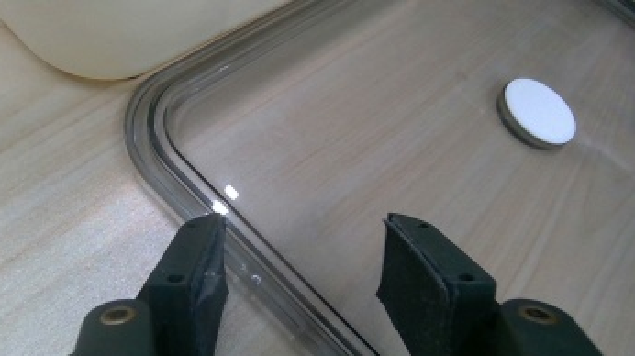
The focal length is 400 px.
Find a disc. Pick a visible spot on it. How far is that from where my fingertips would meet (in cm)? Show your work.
Where the fingertips would meet: at (300, 246), depth: about 11.4 cm
Disc: at (536, 112), depth: about 17.3 cm
Forward = object depth - fingertip depth = 17.3 - 11.4 = 5.9 cm
Right of the fingertips: about 10.9 cm
Down from the fingertips: about -5.5 cm
Straight-line distance = sqrt(forward^2 + right^2 + down^2) = sqrt(5.9^2 + 10.9^2 + (-5.5)^2) = 13.6 cm
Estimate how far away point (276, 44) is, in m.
0.157
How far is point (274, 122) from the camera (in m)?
0.140
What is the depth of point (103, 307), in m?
0.067
